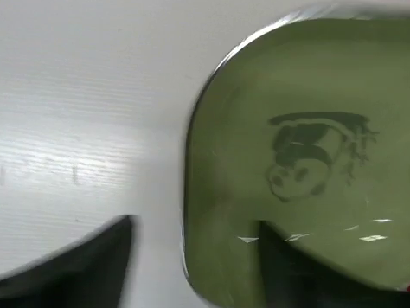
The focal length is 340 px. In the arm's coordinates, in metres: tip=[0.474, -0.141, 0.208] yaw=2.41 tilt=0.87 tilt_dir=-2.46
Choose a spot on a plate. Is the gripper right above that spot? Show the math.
Plate: at (319, 149)
Where the gripper would land: (167, 197)
Offset right in the image ≈ 0.064 m
Offset up in the image ≈ 0.035 m
Image right, in the arm's axes = (cos(yaw), sin(yaw)) = (cos(2.41), sin(2.41)) = (-0.744, 0.668)
Image up, in the arm's axes = (-sin(yaw), cos(yaw)) = (-0.668, -0.744)
Move = offset right * image right + offset up * image up = 0.064 * (-0.744, 0.668) + 0.035 * (-0.668, -0.744) = (-0.071, 0.017) m
Target = tip + move = (0.474, -0.141) + (-0.071, 0.017) = (0.403, -0.124) m
Length of the move = sqrt((-0.071)^2 + 0.017^2) = 0.073 m
Lined up (within 0.02 m)? 0.073 >= 0.02, so no
